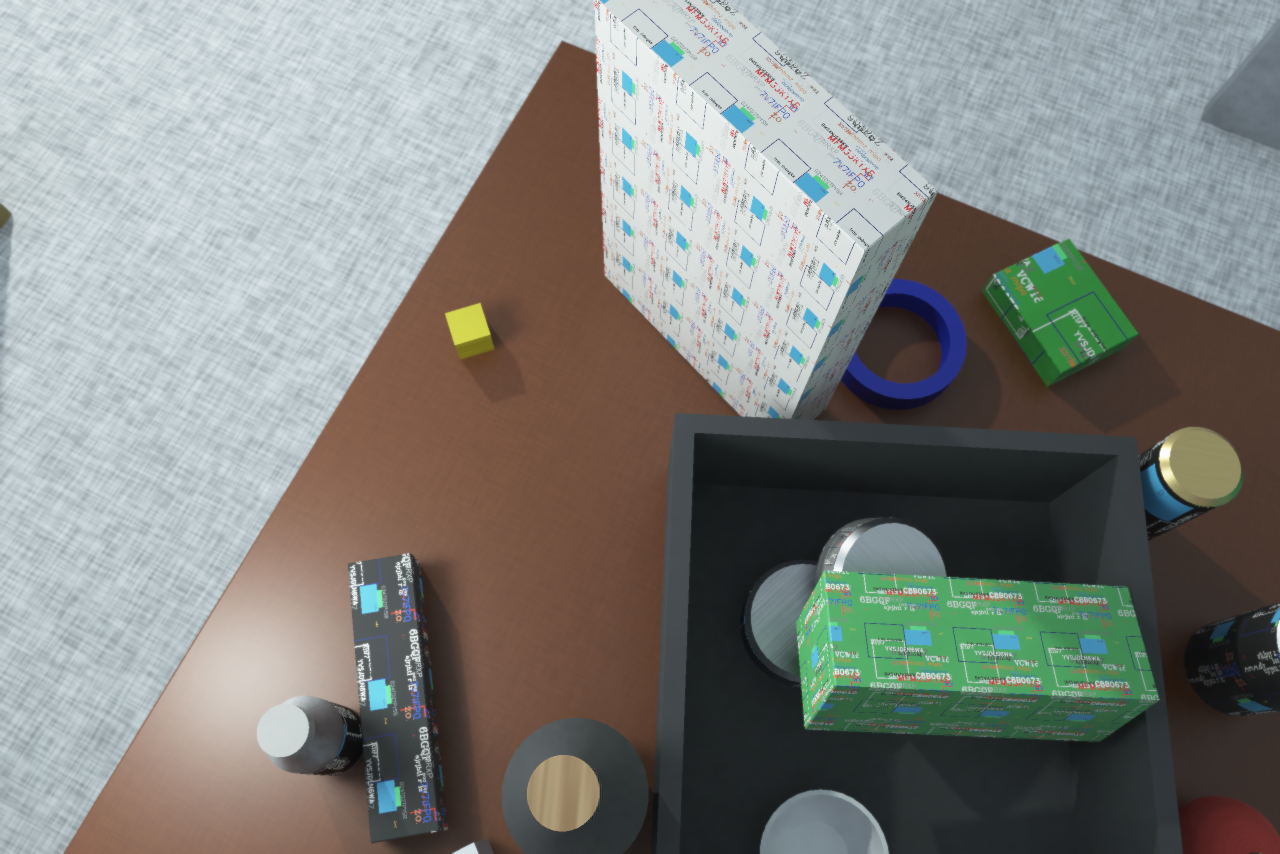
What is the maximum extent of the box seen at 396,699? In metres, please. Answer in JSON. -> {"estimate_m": 0.184}
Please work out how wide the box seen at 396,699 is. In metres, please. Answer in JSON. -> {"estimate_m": 0.050}
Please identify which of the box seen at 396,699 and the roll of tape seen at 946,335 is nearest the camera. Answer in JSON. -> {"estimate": "box"}
